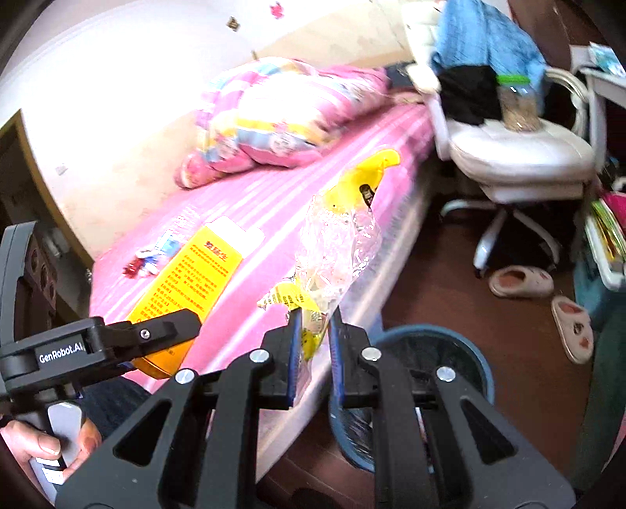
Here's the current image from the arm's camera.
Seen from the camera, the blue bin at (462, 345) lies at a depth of 0.335 m.
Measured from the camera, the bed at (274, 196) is 0.588 m away.
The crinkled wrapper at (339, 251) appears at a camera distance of 0.108 m.
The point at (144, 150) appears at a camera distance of 1.500 m.
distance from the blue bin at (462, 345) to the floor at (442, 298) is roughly 0.439 m
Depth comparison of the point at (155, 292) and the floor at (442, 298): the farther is the floor at (442, 298).
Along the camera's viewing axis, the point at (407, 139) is 0.705 m out.
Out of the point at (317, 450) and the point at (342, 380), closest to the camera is the point at (342, 380).
